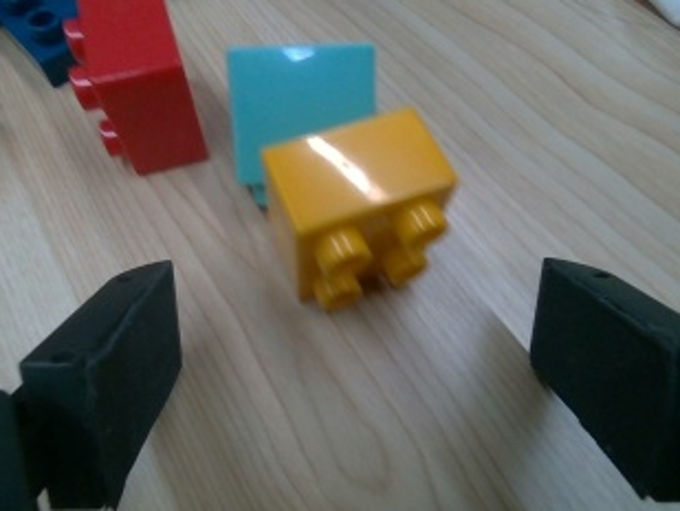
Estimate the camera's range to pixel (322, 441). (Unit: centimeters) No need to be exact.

Around 10cm.

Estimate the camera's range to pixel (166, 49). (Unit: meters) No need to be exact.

Around 0.10m.

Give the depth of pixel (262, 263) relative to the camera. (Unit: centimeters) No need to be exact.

Around 11cm.

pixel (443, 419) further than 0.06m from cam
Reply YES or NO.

YES.

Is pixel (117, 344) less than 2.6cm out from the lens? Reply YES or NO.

NO.

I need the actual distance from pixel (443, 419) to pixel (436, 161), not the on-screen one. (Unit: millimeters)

Around 52mm.

